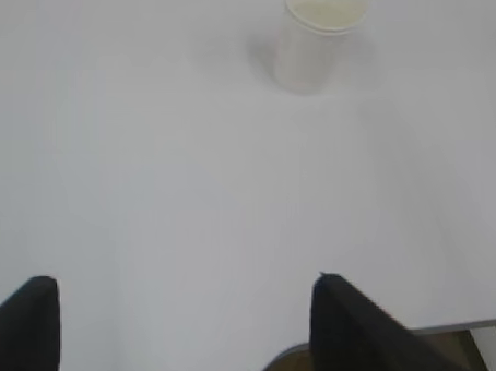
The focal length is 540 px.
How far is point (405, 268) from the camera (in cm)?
38.2
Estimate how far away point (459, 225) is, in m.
0.411
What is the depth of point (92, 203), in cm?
39.3
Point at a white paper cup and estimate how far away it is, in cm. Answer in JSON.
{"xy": [325, 7], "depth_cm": 45.7}
